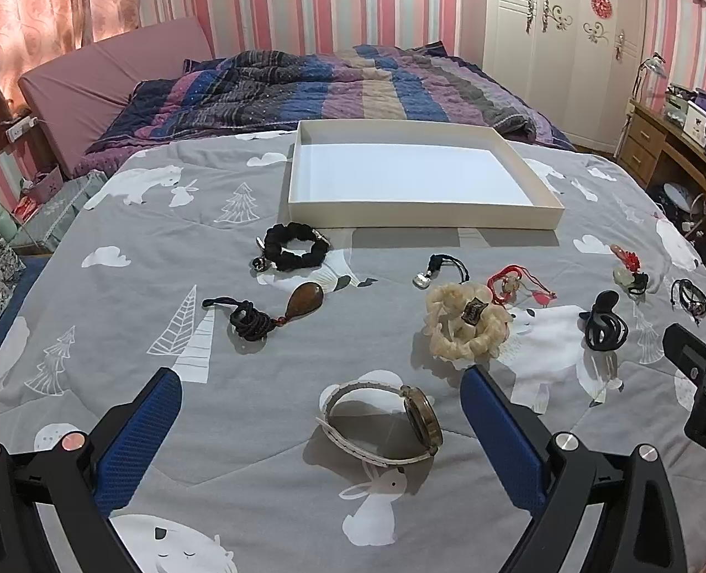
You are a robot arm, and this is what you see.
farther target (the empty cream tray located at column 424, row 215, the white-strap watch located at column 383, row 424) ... empty cream tray
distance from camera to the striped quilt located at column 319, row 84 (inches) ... 58.5
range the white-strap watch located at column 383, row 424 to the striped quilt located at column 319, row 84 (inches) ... 66.3
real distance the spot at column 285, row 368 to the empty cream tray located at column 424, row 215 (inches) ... 8.4
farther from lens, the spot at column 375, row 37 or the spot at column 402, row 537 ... spot at column 375, row 37
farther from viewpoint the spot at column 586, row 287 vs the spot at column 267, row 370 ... spot at column 586, row 287
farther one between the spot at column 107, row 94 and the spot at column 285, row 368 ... spot at column 107, row 94
